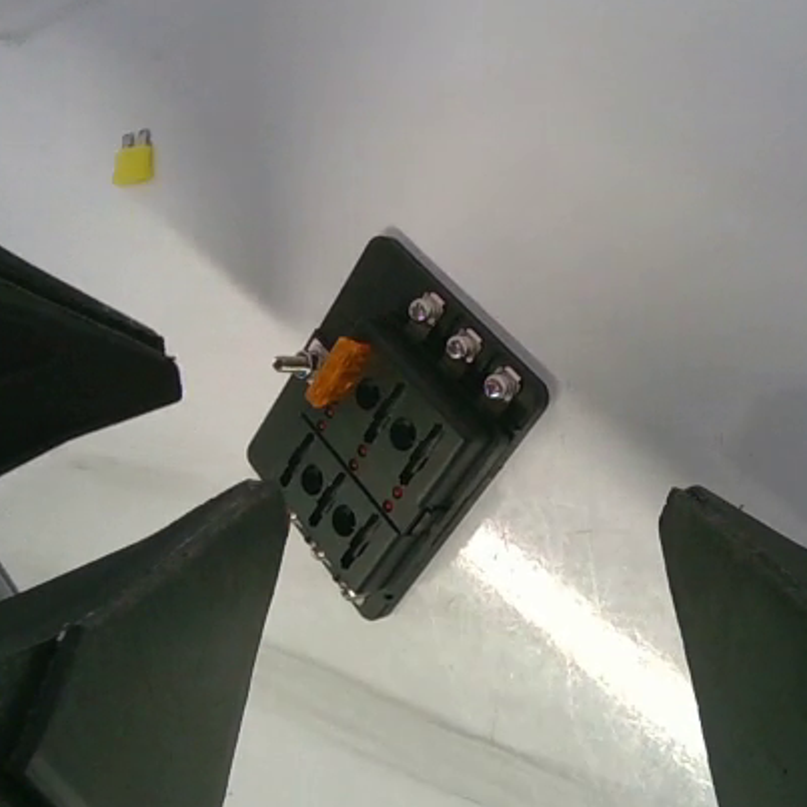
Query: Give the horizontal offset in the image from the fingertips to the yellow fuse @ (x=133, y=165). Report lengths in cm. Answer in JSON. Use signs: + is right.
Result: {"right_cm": -12.6}
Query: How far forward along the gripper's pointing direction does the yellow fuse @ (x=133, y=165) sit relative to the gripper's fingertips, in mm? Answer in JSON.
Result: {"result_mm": 172}
